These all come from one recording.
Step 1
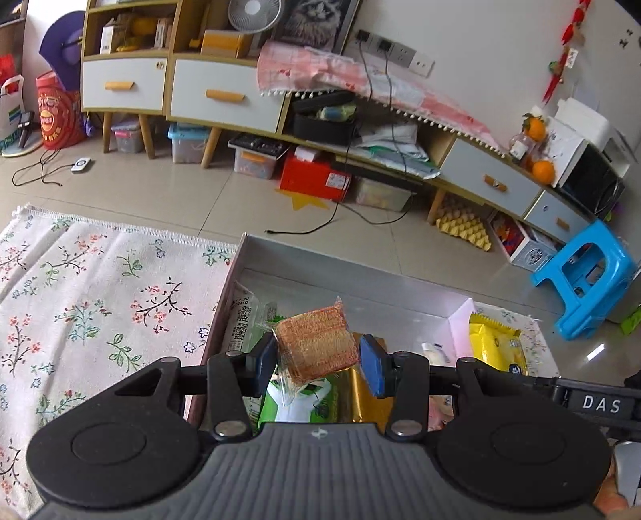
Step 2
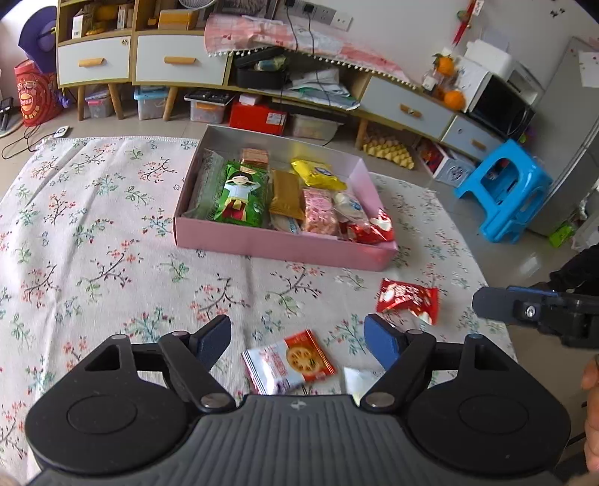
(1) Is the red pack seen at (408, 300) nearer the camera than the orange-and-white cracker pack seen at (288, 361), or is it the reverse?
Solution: orange-and-white cracker pack
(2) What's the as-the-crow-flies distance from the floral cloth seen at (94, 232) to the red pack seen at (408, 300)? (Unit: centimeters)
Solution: 36
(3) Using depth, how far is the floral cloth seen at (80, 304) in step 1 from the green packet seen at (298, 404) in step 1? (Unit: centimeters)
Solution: 21
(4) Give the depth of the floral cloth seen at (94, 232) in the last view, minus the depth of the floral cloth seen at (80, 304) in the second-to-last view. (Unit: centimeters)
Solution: 5
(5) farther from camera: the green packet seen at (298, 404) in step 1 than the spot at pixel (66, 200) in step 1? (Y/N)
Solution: N
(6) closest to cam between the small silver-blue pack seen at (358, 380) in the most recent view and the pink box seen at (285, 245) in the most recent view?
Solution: small silver-blue pack
